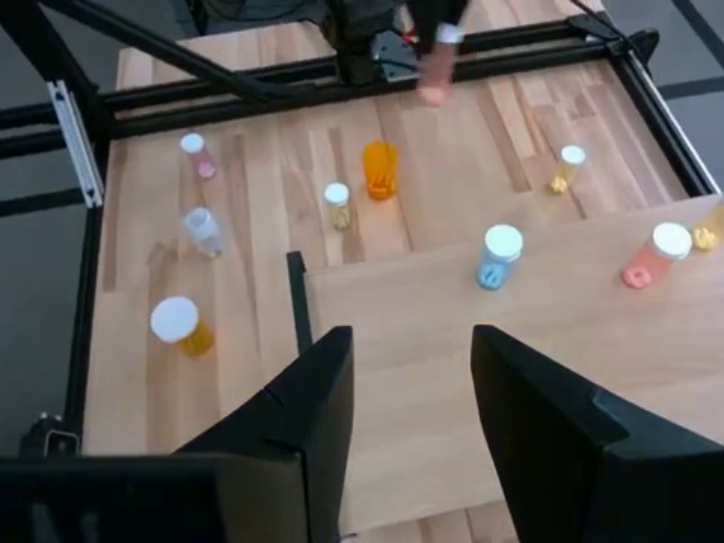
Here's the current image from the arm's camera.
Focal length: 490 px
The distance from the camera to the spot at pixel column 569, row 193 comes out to 0.601 m.
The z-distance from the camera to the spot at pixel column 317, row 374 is 0.079 m.
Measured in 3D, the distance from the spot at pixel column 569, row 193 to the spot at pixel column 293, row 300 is 0.406 m.
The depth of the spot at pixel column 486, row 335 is 0.100 m.
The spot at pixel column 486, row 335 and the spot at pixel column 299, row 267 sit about 0.287 m from each other.
